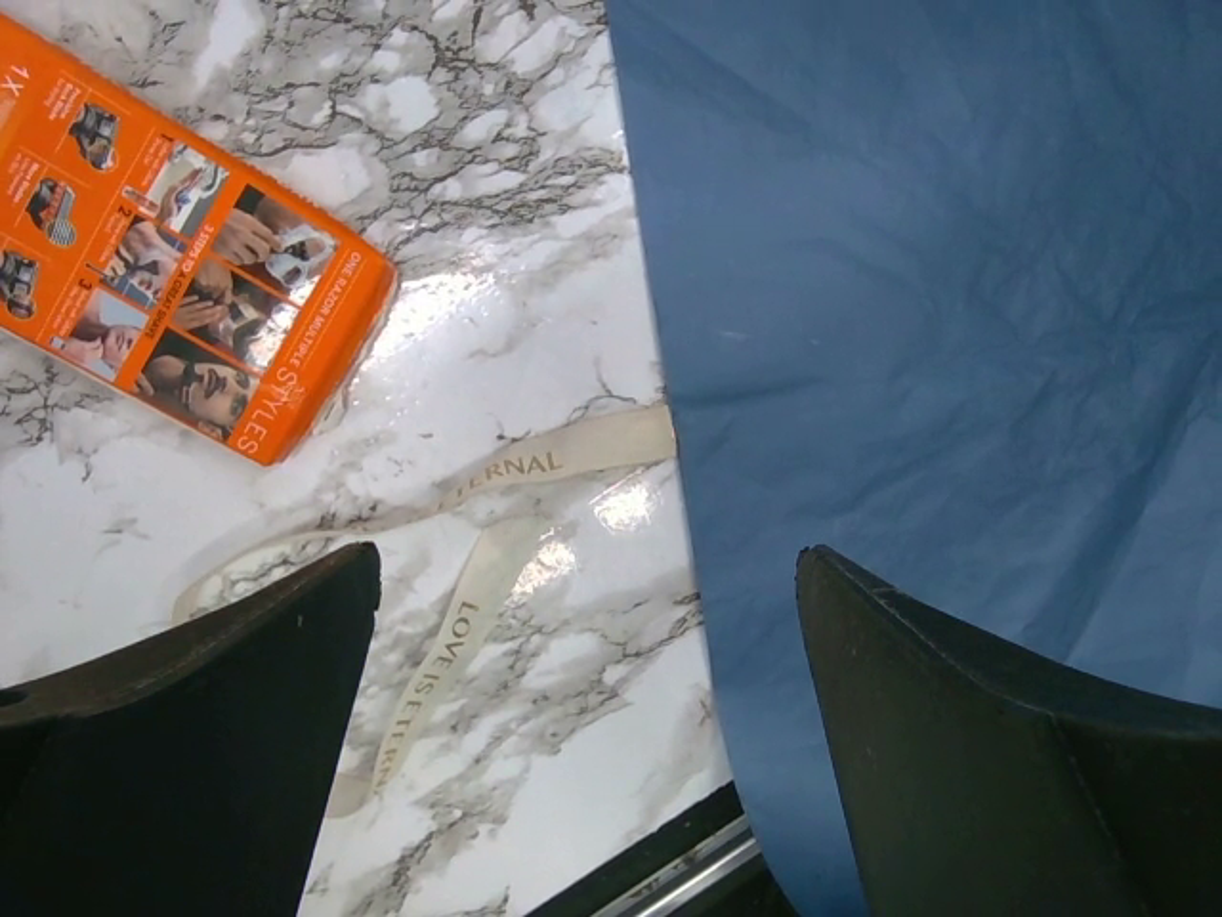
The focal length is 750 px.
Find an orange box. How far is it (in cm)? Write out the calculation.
Position in the image: (184, 268)
Opposite edges: (74, 363), (209, 141)
Span in pixels = √((209 − 74)² + (363 − 141)²) = 260 px
Physical span ≈ 10.0 cm
Distance = focal length × physical span / span in pixels = 750 × 10.0 / 260 = 28.8 cm
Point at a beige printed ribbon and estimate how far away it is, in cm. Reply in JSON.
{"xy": [478, 554], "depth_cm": 35.1}
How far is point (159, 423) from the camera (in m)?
0.318
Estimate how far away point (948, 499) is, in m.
0.383
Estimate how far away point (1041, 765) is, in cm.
6.5
